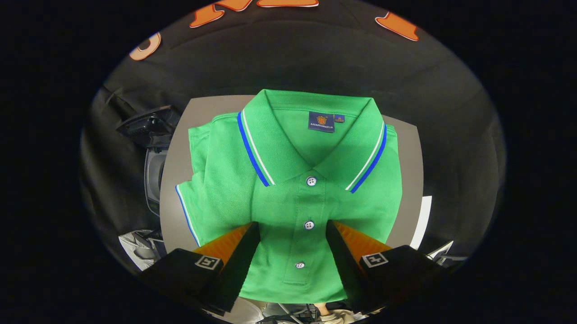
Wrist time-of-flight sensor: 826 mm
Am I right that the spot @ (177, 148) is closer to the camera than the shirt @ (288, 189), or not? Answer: no
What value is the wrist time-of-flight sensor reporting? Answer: 826 mm
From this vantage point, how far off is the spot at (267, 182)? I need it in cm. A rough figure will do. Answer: 15cm
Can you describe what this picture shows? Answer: A wide-angle view past two black and orange gripper fingers shows a folded green polo shirt with blue and white collar stripes on a greyish surface, with black fabric around it.
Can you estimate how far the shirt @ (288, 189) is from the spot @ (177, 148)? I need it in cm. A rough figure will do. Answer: 21cm
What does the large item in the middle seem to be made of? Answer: Knitted fabric, probably cotton
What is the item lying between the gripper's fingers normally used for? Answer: It is worn on the upper body as clothing.
